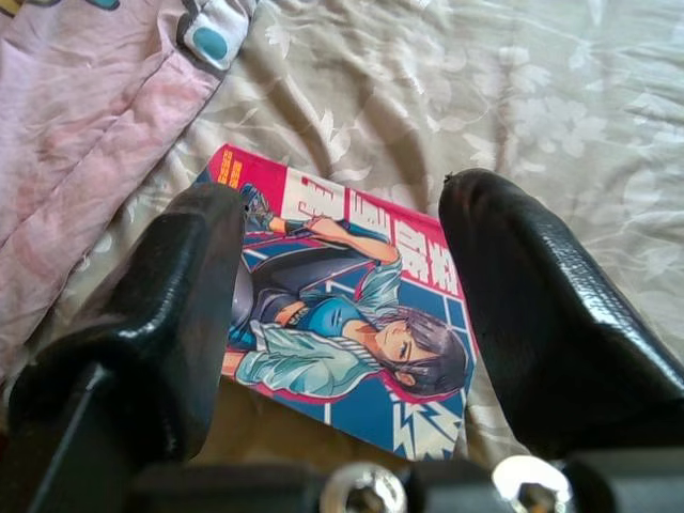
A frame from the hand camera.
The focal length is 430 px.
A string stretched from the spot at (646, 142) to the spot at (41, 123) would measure 47.3 cm.
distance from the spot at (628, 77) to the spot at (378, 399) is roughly 38.5 cm
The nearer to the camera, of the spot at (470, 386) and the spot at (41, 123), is the spot at (470, 386).
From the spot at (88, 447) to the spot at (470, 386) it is 22.5 cm.
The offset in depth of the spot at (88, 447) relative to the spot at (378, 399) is -17.2 cm.
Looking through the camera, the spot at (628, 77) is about 39.0 cm away.
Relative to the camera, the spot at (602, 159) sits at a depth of 33.7 cm.
